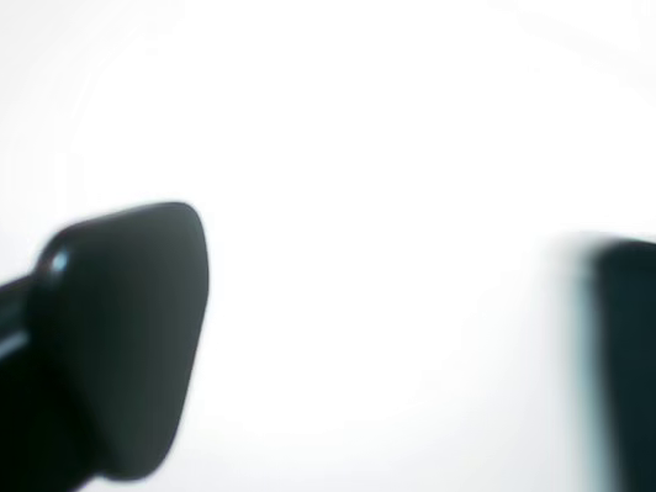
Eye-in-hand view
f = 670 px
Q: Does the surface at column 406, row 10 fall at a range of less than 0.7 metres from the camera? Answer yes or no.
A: yes
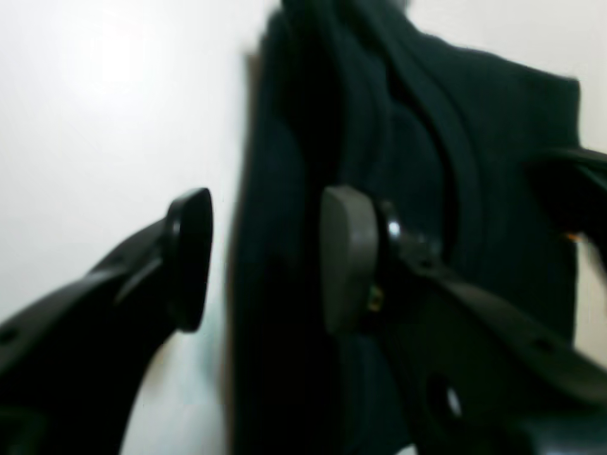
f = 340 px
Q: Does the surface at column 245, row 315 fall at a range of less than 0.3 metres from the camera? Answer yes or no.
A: yes
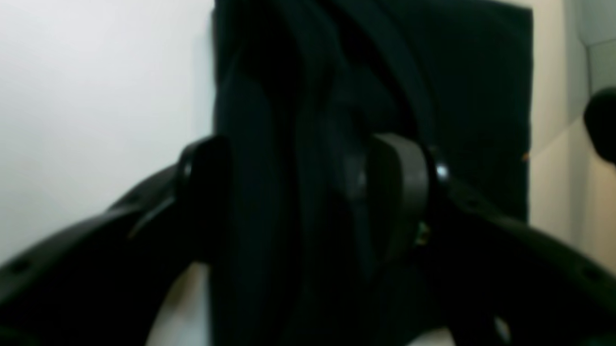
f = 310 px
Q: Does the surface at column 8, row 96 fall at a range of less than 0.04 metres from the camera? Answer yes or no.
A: no
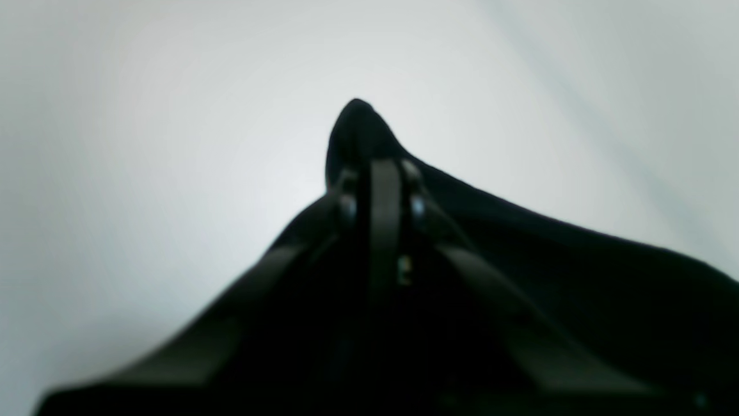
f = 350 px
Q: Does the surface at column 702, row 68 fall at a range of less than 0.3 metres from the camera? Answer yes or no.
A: yes
